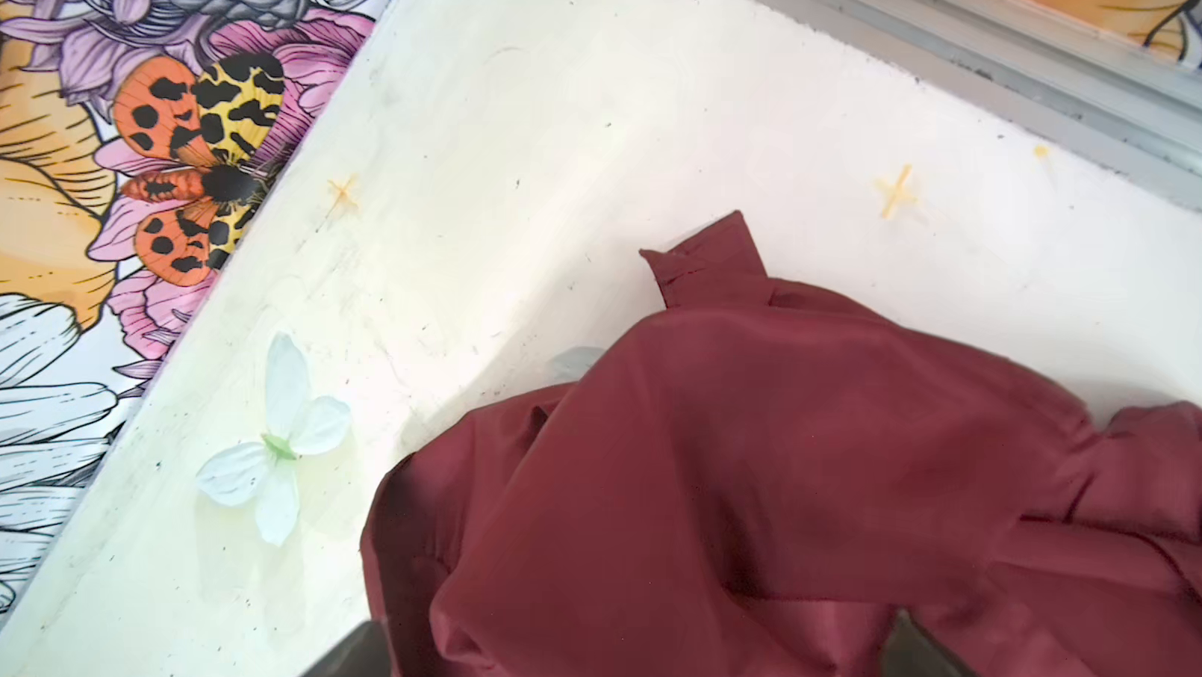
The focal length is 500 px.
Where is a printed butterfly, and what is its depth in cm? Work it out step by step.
Position in the image: (189, 120)
Edge pixels: (197, 77), (204, 278)
Apparent span = √((204 - 197)² + (278 - 77)²) = 201 px
Actual span ≈ 12.4 cm
Distance = focal length × actual span / apparent span = 500 × 12.4 / 201 = 30.8 cm
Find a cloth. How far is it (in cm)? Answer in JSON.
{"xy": [915, 453], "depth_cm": 12.8}
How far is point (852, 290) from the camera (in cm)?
21.5
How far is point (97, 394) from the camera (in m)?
0.339
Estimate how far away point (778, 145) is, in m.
0.233
